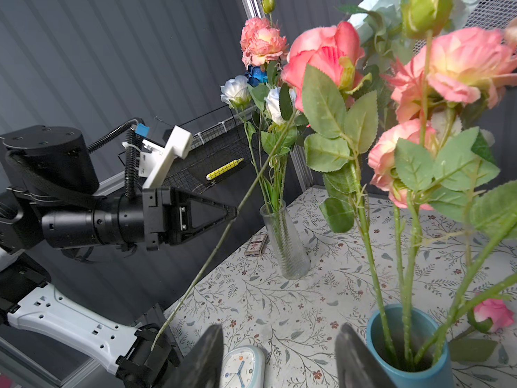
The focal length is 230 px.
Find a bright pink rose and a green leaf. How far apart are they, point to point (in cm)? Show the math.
Bright pink rose: at (328, 48), depth ≈ 20.4 cm
Green leaf: at (328, 153), depth ≈ 21.8 cm
Offset across the image ≈ 8.3 cm
Depth offset = 21.8 - 20.4 = 1.4 cm
Distance = √(offset across the image² + depth offset²) = √(8.3² + 1.4²) = 8.4 cm
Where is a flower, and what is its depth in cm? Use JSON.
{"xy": [235, 96], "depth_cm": 54.8}
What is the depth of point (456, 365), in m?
0.37
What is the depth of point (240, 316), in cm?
60.1
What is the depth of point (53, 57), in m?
0.53
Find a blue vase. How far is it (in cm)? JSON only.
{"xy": [428, 386], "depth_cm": 20.4}
